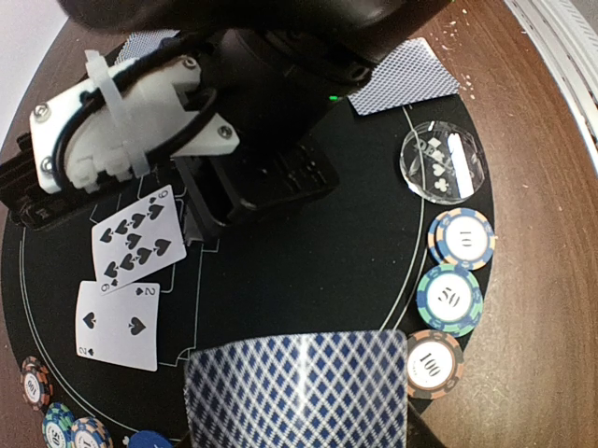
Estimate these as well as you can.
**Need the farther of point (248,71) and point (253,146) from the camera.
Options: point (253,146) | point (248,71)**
point (253,146)

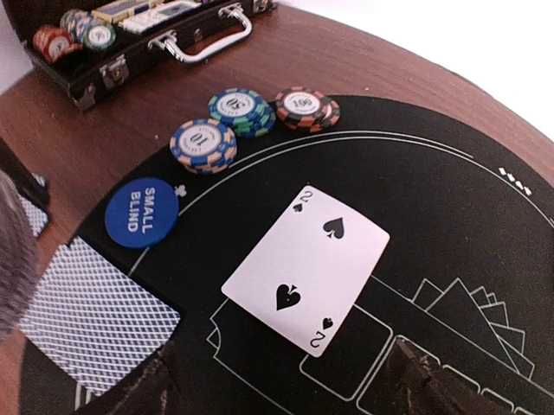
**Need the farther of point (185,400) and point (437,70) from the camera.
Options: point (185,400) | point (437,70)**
point (437,70)

